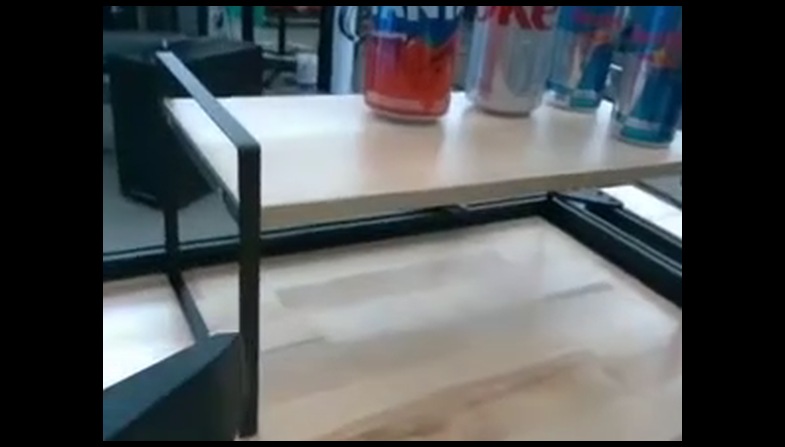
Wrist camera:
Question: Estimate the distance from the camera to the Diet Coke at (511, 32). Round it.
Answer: Around 50 centimetres.

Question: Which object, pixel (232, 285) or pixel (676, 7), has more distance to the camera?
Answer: Pixel (232, 285) is further away.

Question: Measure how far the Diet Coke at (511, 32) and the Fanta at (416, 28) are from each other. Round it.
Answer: About 9 centimetres.

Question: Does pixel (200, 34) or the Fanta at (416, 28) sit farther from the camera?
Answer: Pixel (200, 34) is more distant.

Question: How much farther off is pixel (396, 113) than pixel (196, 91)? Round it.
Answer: 8 centimetres, approximately.

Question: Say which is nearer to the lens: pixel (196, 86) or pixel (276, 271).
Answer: The nearer one is pixel (196, 86).

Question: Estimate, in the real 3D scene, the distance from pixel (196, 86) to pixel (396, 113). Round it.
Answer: Around 15 centimetres.

